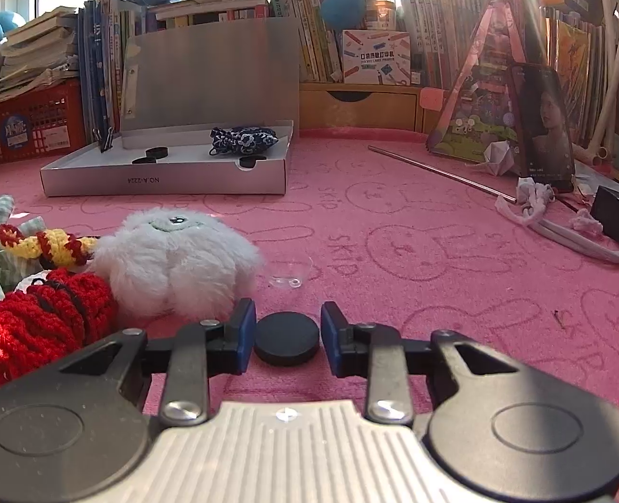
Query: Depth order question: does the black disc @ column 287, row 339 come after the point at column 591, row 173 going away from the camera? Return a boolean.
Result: false
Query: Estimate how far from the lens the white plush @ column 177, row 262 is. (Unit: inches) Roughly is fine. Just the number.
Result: 7
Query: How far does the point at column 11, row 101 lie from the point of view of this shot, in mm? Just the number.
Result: 491
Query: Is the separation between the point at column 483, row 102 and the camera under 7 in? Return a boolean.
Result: false
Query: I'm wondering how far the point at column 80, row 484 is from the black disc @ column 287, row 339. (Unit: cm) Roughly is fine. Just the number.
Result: 14
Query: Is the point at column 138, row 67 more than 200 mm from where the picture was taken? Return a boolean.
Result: true
